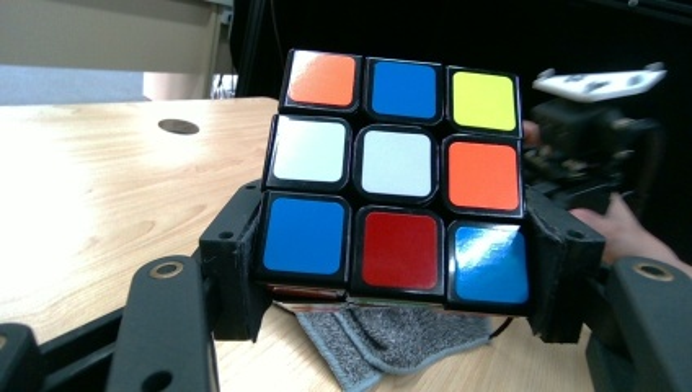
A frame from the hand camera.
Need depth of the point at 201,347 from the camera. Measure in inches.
2.0 inches.

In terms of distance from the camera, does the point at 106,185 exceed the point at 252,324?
Yes.

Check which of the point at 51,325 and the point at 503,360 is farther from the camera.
The point at 503,360.

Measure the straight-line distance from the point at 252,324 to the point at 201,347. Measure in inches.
1.2 inches.

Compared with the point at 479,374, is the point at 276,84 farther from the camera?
Yes.

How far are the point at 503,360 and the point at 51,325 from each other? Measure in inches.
12.0 inches.

